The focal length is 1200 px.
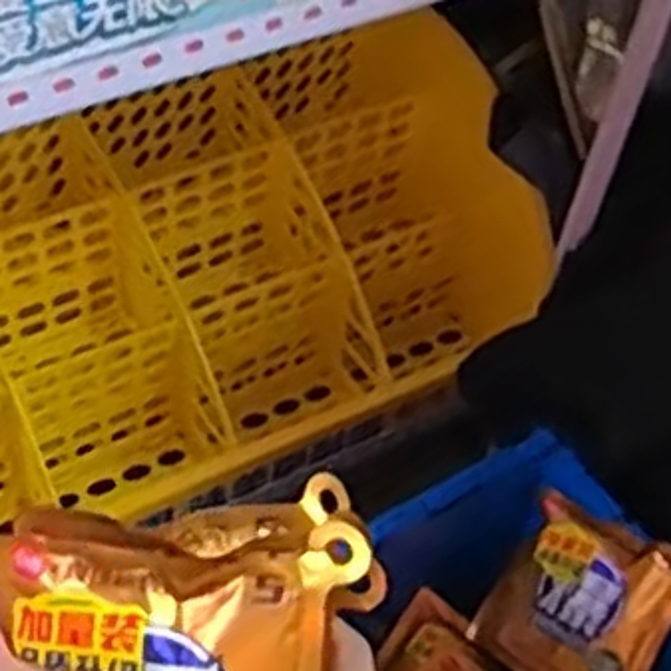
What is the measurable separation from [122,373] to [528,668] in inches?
15.31

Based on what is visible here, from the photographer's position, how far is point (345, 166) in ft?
3.62

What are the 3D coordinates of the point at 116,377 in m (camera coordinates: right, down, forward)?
(-0.178, 0.034, 0.960)

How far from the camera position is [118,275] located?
1.03 meters

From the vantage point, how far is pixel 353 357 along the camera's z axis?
1.12m

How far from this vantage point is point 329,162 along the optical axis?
3.567 ft

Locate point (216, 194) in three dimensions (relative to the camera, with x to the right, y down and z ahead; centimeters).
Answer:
(-10.4, -12.1, 104.5)

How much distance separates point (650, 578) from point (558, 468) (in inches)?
4.08

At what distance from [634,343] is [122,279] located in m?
0.44

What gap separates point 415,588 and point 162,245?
365mm

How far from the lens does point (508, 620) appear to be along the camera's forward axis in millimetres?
886

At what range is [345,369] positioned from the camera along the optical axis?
3.679ft

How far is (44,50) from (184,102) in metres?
0.51

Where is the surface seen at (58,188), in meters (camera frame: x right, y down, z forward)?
(-0.245, -0.129, 1.058)

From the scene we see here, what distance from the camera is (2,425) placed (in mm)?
919

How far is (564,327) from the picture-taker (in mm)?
1049

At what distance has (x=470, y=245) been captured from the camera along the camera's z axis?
1195 millimetres
